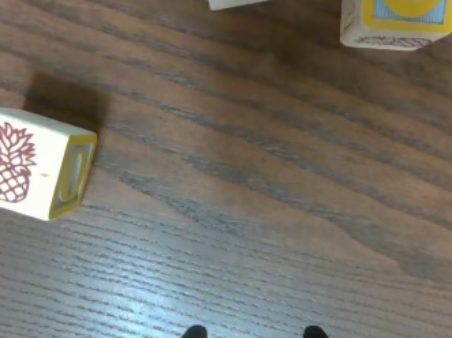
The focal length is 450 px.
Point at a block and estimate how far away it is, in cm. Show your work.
Position in the image: (26, 156)
Edges: (13, 210), (38, 116)
Size in the image = √((38 − 13)² + (210 − 116)²) = 97 px
True size ≈ 3.1 cm
Depth = focal length × true size / size in the image = 450 × 3.1 / 97 = 14.4 cm
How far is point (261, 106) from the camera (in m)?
0.167
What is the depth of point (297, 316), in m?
0.180
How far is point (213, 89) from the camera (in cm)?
16.6
